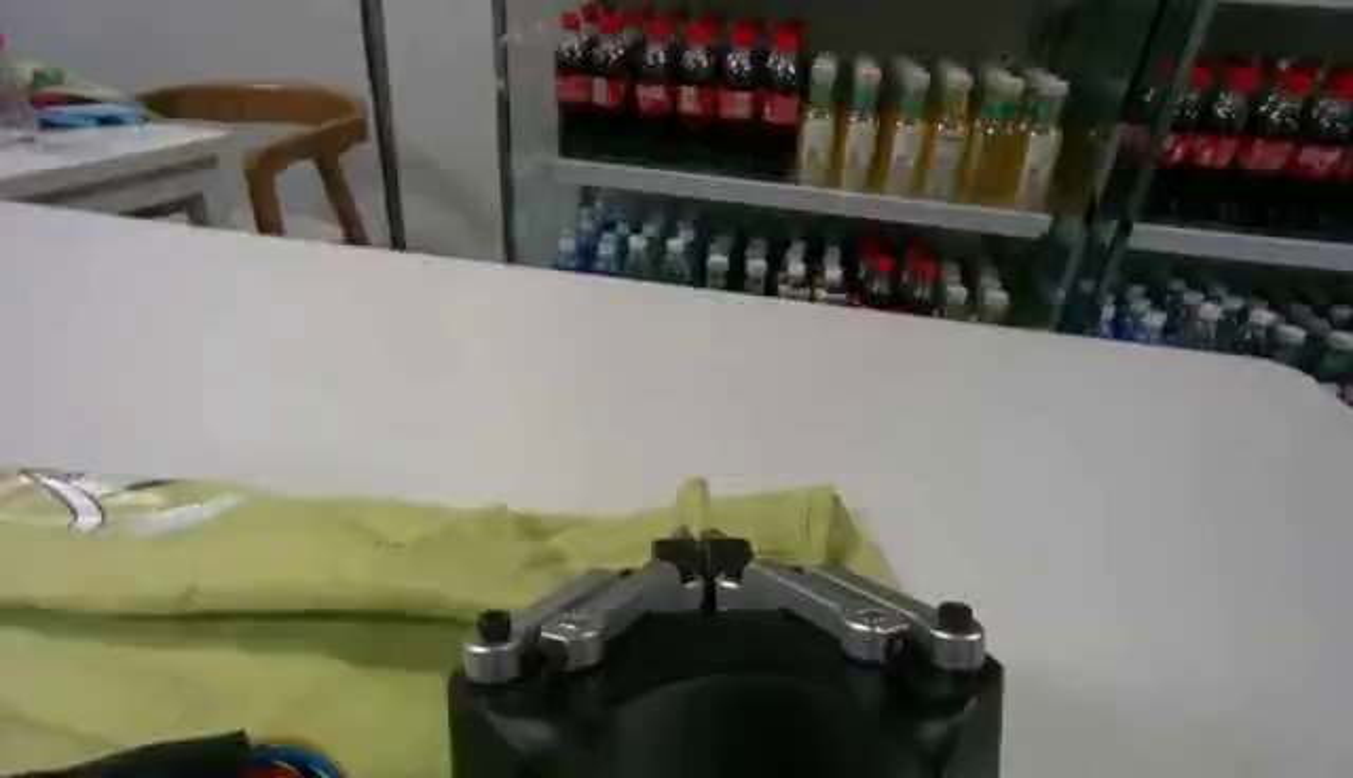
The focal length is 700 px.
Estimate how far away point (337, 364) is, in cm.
41.8
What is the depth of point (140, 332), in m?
0.44
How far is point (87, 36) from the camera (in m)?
1.95
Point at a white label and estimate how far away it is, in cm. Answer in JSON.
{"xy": [814, 138], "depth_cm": 117.7}
